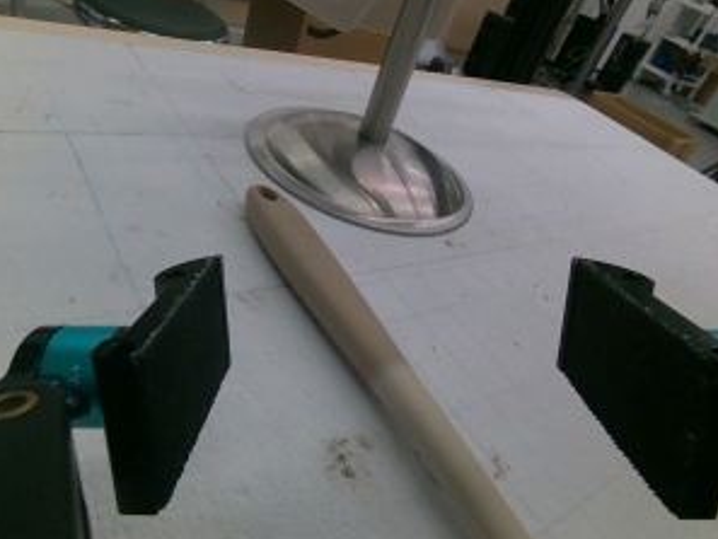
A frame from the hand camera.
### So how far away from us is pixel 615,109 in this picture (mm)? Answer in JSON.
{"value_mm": 2144}

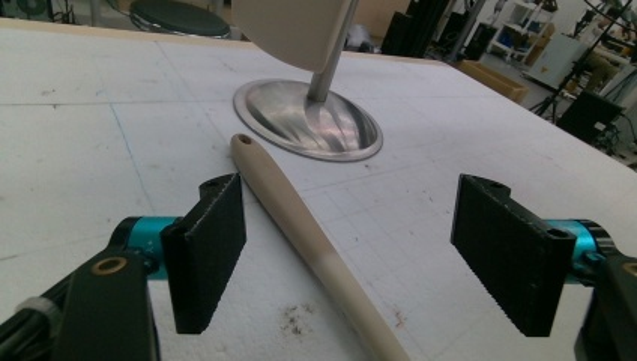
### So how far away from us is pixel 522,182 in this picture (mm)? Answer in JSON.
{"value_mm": 347}

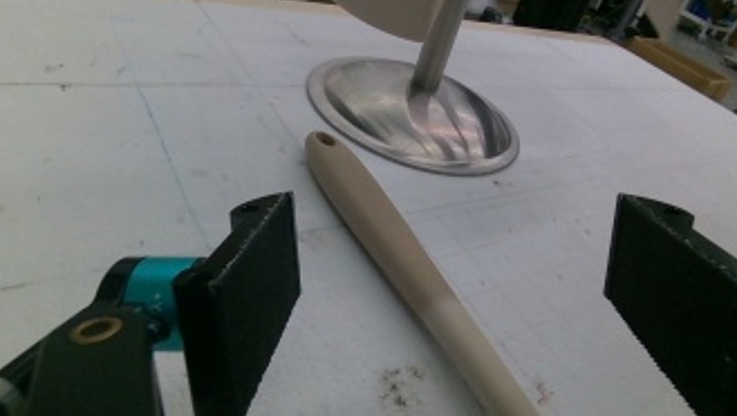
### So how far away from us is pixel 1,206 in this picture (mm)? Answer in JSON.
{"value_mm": 183}

